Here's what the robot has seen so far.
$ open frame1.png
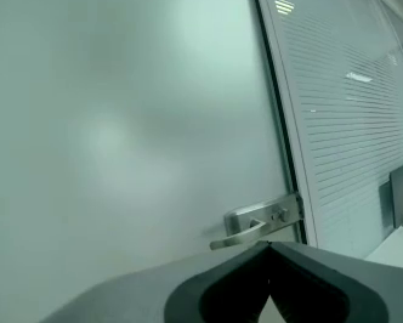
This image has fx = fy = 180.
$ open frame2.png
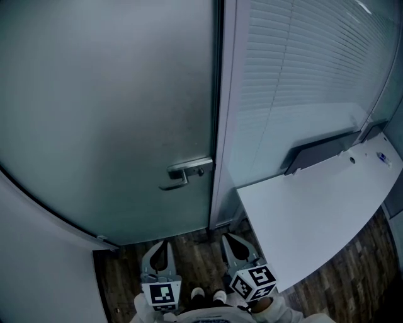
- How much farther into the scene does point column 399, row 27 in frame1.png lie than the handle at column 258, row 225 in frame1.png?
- 14.7 inches
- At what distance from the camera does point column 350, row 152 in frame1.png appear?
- 17.7 inches
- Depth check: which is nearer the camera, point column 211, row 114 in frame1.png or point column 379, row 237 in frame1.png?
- Point column 211, row 114 in frame1.png
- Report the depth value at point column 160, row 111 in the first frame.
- 14.2 inches
